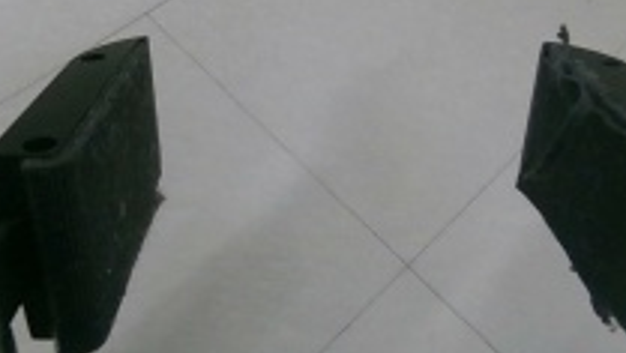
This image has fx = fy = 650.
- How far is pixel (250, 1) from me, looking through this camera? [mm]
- 174 mm.
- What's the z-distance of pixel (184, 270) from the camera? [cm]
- The camera is 13.9 cm from pixel (184, 270).
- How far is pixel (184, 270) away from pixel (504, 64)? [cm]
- Estimated: 9.9 cm.
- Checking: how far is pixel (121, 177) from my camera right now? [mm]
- 95 mm or so.
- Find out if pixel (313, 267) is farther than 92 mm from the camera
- Yep.
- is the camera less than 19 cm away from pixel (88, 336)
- Yep.
